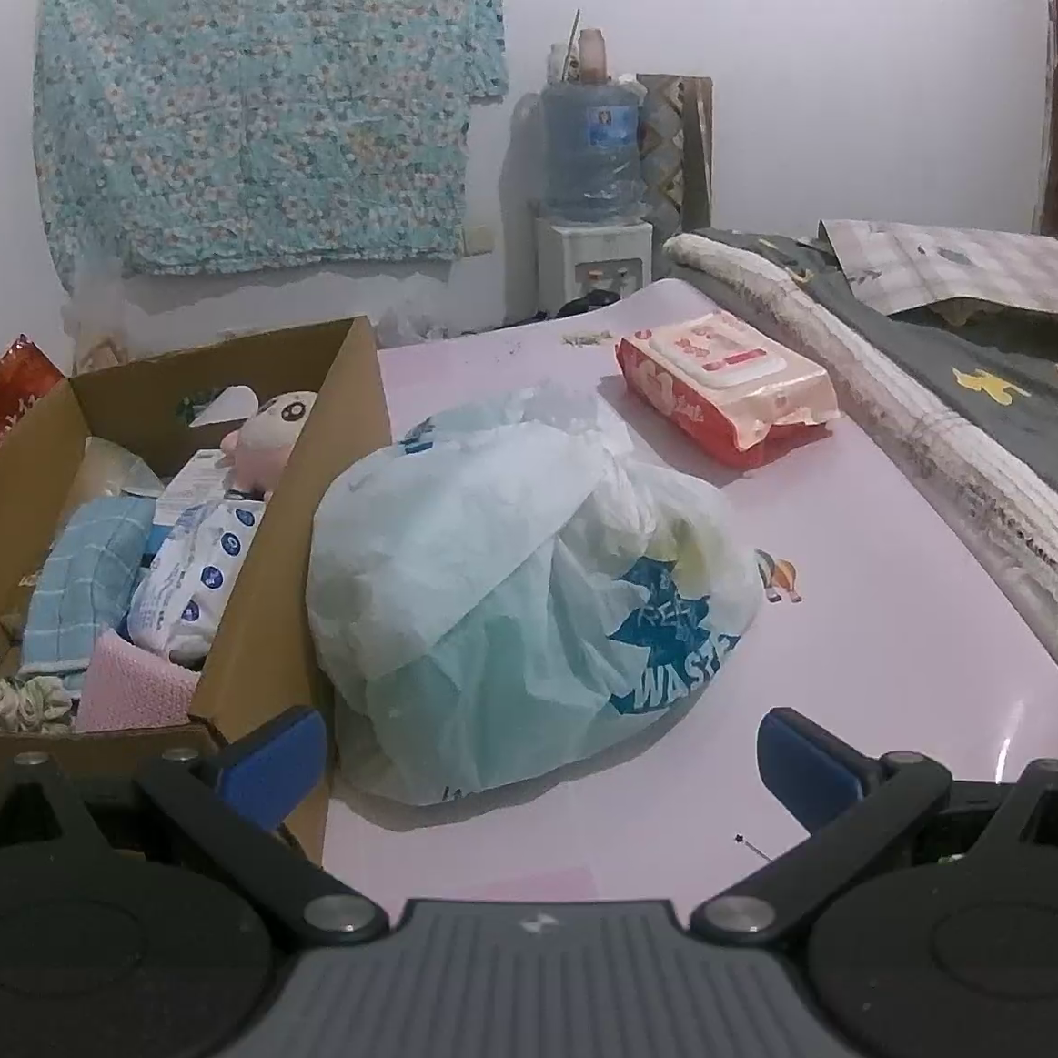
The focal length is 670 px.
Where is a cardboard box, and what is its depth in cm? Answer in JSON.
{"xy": [303, 510], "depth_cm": 29.9}
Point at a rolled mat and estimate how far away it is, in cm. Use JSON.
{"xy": [985, 519], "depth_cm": 36.0}
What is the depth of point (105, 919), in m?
0.05
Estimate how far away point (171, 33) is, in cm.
115.3
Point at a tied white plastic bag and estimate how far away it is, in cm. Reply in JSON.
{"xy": [530, 592], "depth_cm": 25.5}
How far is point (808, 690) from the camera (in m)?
0.32
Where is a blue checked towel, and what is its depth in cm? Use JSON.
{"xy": [85, 574], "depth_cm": 35.9}
